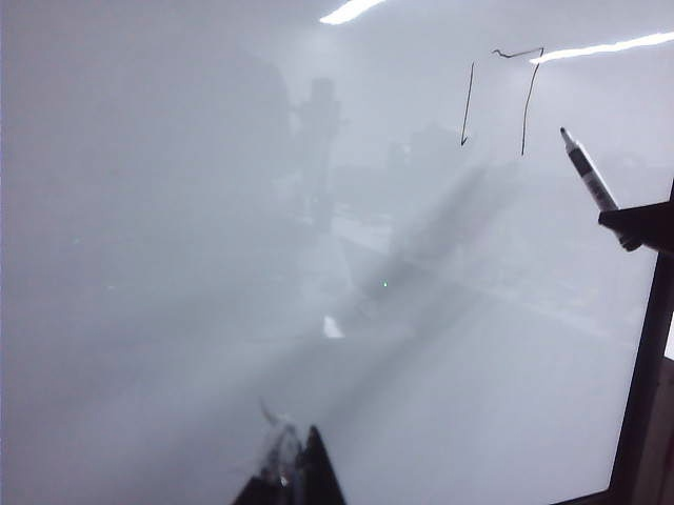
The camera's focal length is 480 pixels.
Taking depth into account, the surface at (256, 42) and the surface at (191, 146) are 9.3 cm apart.
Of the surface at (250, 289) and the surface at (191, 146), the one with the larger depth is the surface at (250, 289).
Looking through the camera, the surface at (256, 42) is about 36.4 cm away.
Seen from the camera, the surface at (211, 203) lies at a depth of 38.7 cm.
